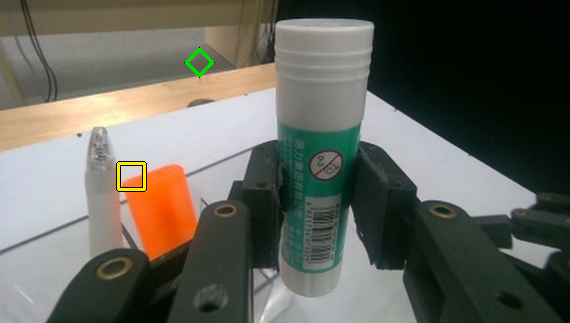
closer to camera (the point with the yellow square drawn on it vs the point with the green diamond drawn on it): The point with the yellow square drawn on it.
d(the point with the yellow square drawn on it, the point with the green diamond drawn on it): 181.0 centimetres.
